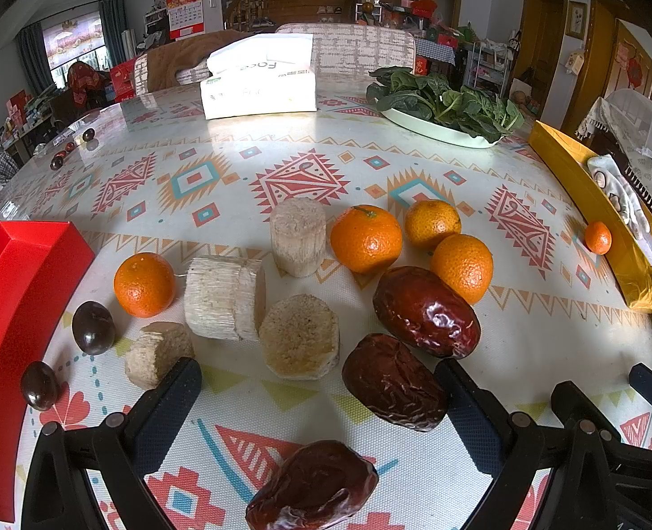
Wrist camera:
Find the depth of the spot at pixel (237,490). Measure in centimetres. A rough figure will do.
Approx. 8 cm.
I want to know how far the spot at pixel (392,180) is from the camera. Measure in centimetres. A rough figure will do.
Approx. 20 cm.
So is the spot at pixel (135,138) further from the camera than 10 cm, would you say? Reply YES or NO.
YES.
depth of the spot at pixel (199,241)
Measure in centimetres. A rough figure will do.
Approx. 16 cm.
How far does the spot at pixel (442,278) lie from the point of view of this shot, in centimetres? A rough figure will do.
Approx. 12 cm.
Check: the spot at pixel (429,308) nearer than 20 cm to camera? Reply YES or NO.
YES.
